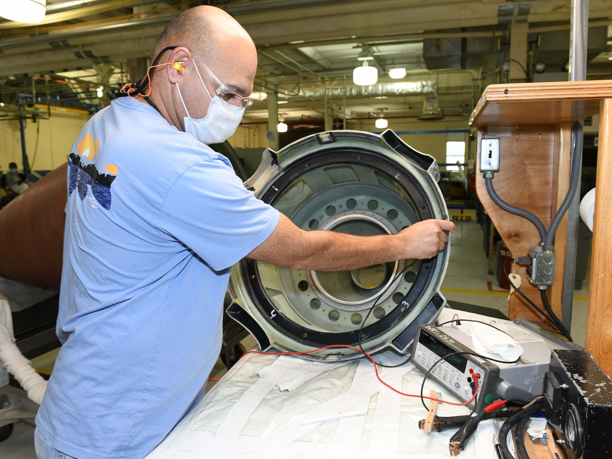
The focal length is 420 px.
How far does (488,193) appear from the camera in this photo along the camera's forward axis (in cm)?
150

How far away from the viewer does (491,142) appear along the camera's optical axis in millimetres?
1457

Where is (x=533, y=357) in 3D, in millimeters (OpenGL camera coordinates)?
(611, -345, -1117)

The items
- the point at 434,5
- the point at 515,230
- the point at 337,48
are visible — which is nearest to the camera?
the point at 515,230

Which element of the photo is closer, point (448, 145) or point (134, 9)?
point (134, 9)

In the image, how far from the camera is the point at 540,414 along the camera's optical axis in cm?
102

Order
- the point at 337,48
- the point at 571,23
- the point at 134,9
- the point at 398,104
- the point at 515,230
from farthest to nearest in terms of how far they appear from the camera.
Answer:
1. the point at 398,104
2. the point at 337,48
3. the point at 134,9
4. the point at 515,230
5. the point at 571,23

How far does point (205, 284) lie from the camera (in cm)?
108

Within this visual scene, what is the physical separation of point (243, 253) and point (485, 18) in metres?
3.89

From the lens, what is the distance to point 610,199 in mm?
938

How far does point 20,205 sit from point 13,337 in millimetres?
724

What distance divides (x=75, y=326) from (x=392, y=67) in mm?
8837

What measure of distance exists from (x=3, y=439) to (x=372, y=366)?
98.2 inches

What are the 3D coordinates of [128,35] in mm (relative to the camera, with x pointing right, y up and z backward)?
(-1892, 2068, -4477)

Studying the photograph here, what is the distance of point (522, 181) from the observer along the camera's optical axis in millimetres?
1494

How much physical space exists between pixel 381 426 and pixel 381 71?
878 centimetres

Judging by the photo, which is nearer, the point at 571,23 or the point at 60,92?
the point at 571,23

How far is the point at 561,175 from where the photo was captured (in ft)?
4.61

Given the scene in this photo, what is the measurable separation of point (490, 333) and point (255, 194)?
3.04 ft

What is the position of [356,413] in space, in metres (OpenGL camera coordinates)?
(0.13, -0.49, -1.11)

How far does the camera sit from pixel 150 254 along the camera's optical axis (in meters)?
0.99

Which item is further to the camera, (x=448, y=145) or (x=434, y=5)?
(x=448, y=145)

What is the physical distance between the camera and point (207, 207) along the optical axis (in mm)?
945
